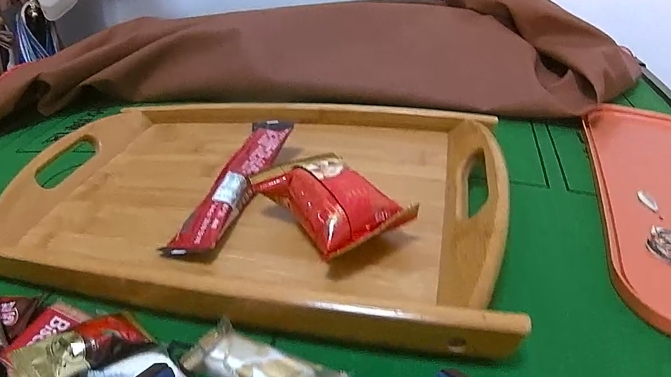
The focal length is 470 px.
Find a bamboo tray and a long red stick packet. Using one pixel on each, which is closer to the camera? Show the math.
Bamboo tray: at (413, 289), depth ≈ 23.9 cm
Long red stick packet: at (230, 192), depth ≈ 29.5 cm
Compare the depths: 23.9 < 29.5
Answer: bamboo tray
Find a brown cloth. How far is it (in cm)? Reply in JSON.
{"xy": [501, 50], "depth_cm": 47.0}
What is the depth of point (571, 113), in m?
0.41
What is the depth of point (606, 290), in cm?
23.8
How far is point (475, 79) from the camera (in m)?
0.45
